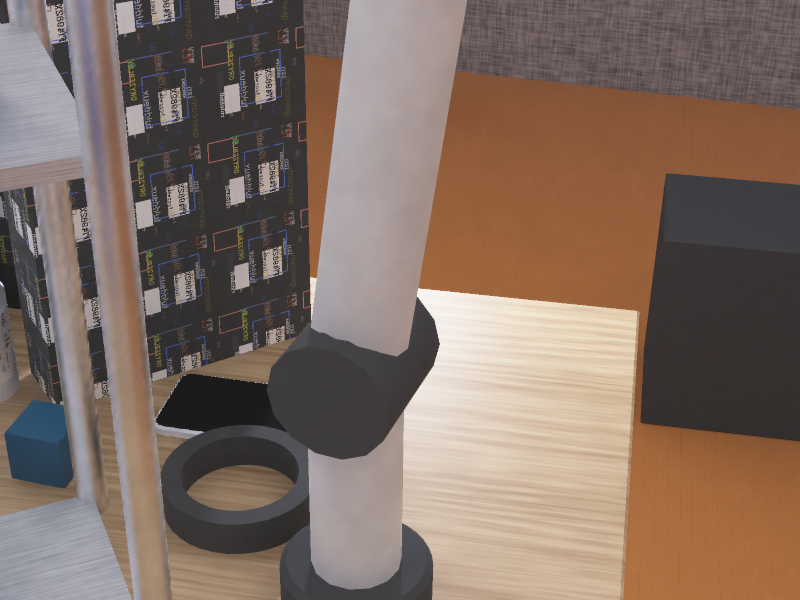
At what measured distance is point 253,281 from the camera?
1027 millimetres

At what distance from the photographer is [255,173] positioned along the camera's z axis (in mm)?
984

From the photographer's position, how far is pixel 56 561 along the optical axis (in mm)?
841

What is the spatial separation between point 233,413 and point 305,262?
0.136 m

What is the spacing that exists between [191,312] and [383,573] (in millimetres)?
300

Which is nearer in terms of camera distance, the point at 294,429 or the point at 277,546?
the point at 294,429

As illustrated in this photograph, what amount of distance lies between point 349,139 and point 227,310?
405mm

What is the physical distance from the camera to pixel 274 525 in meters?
0.861

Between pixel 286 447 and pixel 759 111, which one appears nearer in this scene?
pixel 286 447

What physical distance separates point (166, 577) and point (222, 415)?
0.263 m

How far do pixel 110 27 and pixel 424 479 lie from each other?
454 millimetres

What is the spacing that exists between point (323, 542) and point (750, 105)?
8.466ft

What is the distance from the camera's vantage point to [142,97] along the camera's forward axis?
0.909 meters

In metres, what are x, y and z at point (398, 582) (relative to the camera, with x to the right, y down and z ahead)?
(-0.001, 0.162, 0.794)

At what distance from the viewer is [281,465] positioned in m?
0.929

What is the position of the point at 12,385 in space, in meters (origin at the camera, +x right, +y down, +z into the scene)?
(-0.280, 0.062, 1.001)

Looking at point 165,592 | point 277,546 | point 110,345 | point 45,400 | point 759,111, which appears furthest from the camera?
point 759,111

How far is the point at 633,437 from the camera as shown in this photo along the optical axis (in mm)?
2088

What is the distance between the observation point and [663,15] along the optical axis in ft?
10.189

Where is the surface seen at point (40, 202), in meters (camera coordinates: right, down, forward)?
(-0.201, -0.054, 0.775)

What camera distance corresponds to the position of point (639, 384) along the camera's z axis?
2.206m

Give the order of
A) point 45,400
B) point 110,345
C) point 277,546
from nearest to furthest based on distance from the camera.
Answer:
point 110,345
point 277,546
point 45,400

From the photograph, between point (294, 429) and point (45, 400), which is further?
point (45, 400)
